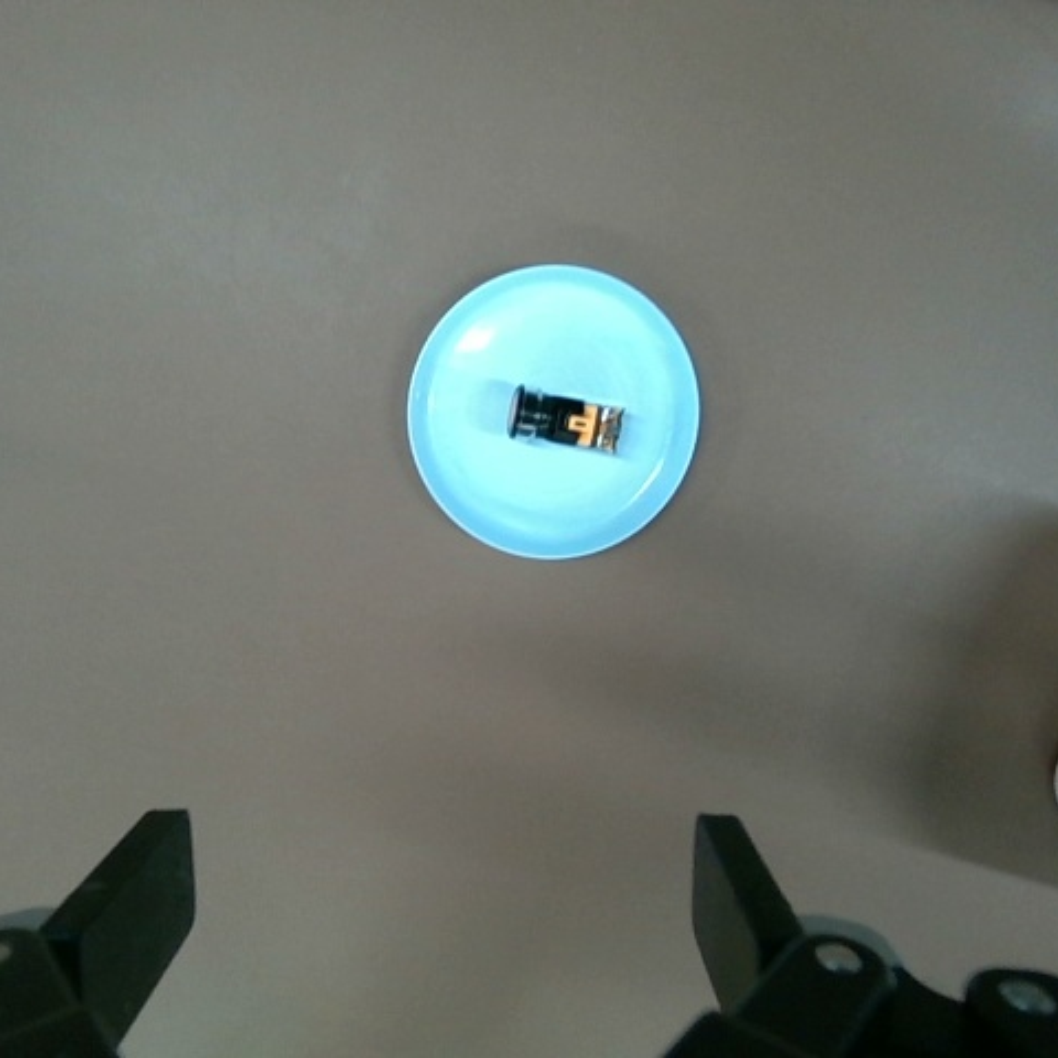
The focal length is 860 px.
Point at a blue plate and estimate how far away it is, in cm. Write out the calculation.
Position in the image: (470, 472)
Edge pixels: (553, 265), (553, 558)
Size in pixels = 558 - 265 = 293 px
Physical size ≈ 18.8 cm
Depth = focal length * physical size / size in pixels = 860 * 18.8 / 293 = 55.2 cm
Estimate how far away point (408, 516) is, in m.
0.582
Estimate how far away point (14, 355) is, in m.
0.572
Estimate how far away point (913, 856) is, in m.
0.612
